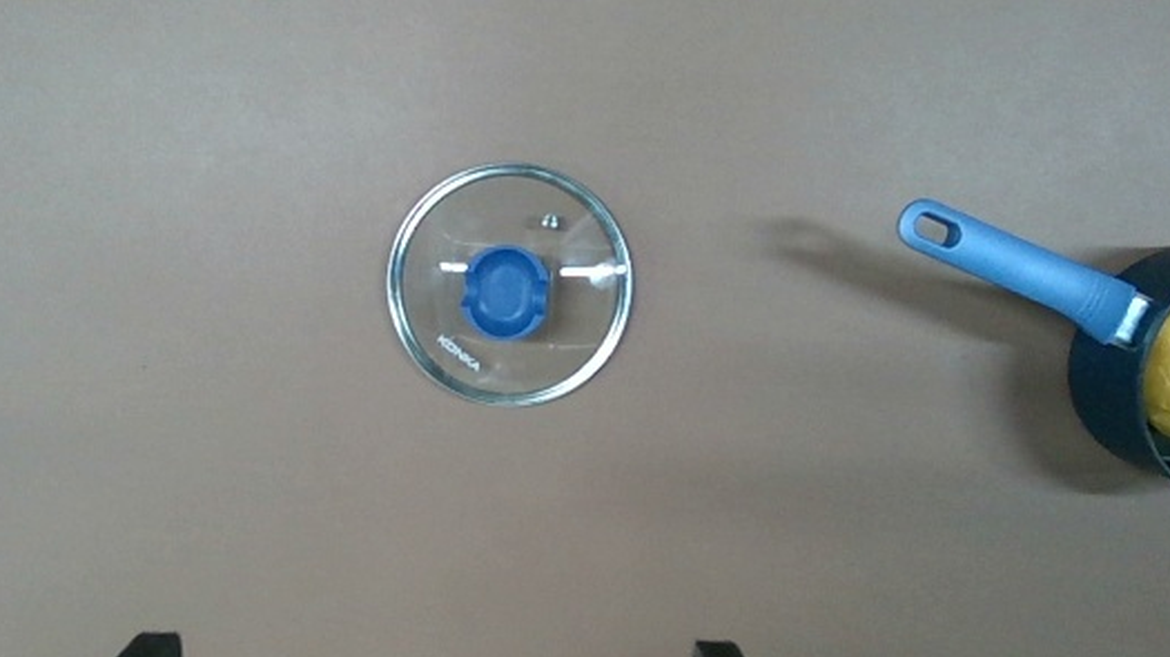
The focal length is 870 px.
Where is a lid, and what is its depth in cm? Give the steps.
Position in the image: (513, 281)
Opposite edges: (388, 285), (631, 285)
Apparent size = 631 - 388 = 243 px
True size ≈ 17.2 cm
Depth = focal length · true size / apparent size = 870 · 17.2 / 243 = 61.6 cm
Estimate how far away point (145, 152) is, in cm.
61.6
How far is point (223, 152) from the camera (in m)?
0.613
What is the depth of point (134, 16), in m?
0.601
